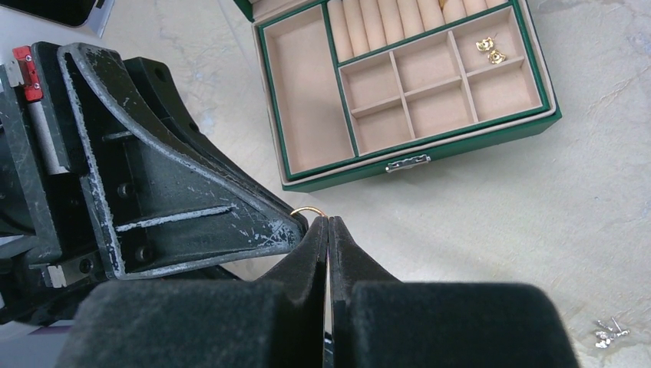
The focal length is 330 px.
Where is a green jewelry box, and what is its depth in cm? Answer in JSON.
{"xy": [408, 105], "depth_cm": 28.6}
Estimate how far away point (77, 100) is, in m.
0.132
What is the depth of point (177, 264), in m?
0.146
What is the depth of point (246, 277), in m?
0.380
